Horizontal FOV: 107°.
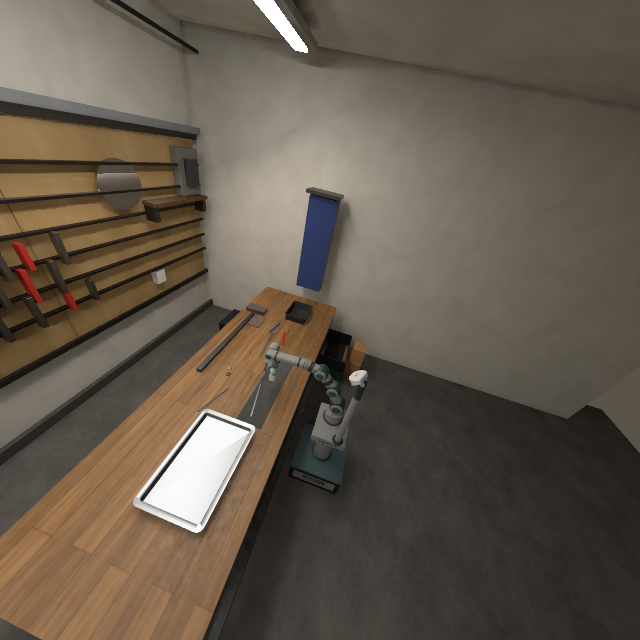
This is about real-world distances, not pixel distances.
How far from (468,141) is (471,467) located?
144.39 inches

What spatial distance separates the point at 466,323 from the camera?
11.280 ft

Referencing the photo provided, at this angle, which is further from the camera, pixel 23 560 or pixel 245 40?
pixel 245 40

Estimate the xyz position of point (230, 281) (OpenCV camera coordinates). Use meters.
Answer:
(-1.560, -0.671, 4.116)

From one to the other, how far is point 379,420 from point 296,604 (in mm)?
1872

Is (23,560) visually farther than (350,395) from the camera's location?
No

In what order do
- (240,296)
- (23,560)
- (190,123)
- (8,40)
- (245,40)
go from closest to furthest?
(23,560)
(8,40)
(245,40)
(190,123)
(240,296)

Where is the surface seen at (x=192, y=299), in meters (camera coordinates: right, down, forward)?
(-2.194, -0.353, 4.065)

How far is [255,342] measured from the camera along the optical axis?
2.671 m

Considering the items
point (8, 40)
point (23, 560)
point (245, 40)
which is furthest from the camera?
point (245, 40)

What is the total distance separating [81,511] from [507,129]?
4427 mm

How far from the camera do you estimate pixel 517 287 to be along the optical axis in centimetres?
301.7

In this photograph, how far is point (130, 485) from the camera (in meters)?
1.456

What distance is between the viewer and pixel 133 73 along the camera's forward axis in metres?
2.238

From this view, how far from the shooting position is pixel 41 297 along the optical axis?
201.0cm

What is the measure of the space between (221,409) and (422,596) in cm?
223.0

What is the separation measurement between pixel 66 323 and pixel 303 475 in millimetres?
2694

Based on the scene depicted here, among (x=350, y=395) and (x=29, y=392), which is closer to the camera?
(x=29, y=392)

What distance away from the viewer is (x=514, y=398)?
3.905 m

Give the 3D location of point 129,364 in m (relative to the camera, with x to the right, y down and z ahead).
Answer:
(-2.468, 0.576, 3.059)

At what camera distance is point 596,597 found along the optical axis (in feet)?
6.951

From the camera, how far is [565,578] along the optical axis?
2185 millimetres

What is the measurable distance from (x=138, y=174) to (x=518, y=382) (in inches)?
227.05
